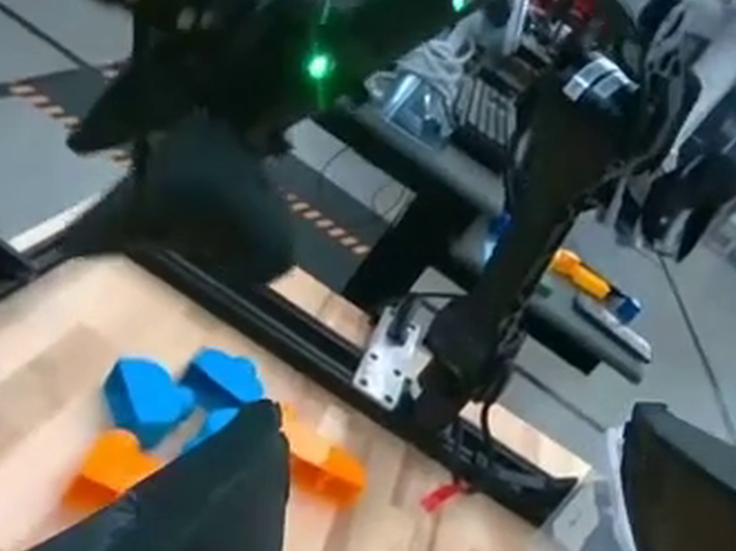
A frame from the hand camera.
1. How far to the left or right of where the gripper is pointing is the orange block at (121, 465)? A rough figure will do.
left: 8 in
2. What is the forward (approach-axis) distance from the jaw tips to the orange block at (121, 465)? A rough figure will do.
12 in
3. From the hand camera, give the orange block at (121, 465)'s vertical offset from the gripper centerline. A rough figure will do.
down: 8 in
